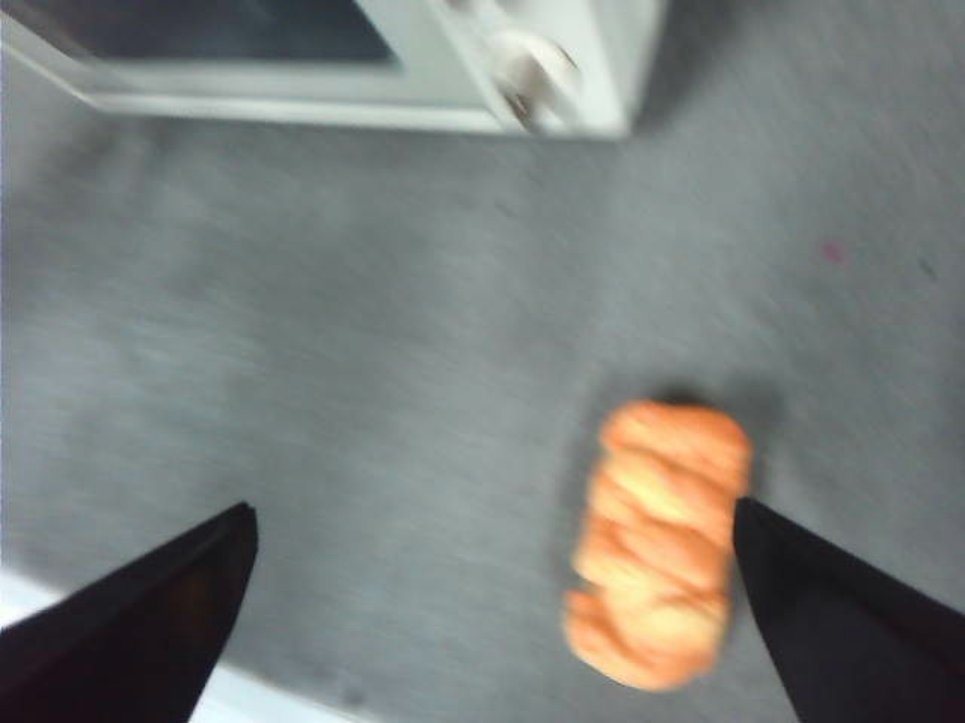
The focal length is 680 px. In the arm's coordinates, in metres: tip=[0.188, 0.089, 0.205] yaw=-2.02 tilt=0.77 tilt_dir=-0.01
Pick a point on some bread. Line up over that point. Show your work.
Bread: pixel (661, 541)
Spot straight below the gripper: (642, 552)
Gap right in the picture ≈ 0.007 m
Gap up in the picture ≈ 0.004 m
Picture right, in the arm's axes = (cos(yaw), sin(yaw)) = (cos(-2.02), sin(-2.02)) = (-0.434, -0.901)
Picture up, in the arm's axes = (-sin(yaw), cos(yaw)) = (0.901, -0.434)
Move = gap right × picture right + gap up × picture up = 0.007 × (-0.434, -0.901) + 0.004 × (0.901, -0.434) = (0.001, -0.008) m
New position = tip + move = (0.188, 0.089) + (0.001, -0.008) = (0.189, 0.081) m
Length of the move = √(0.001² + (-0.008)²) = 0.008 m
Lined up before the move (within 0.02 m)? 0.008 < 0.02, so yes
